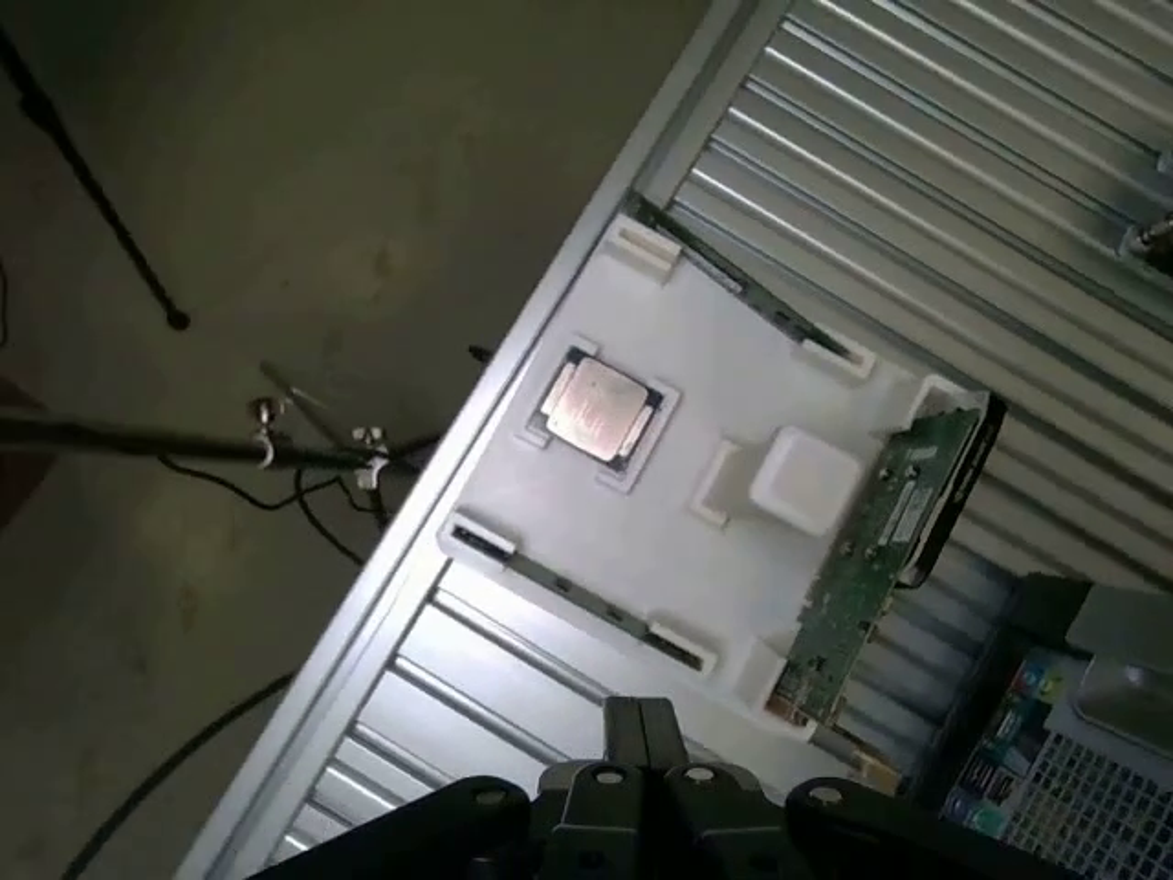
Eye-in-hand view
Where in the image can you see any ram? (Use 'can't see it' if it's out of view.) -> (572, 593)
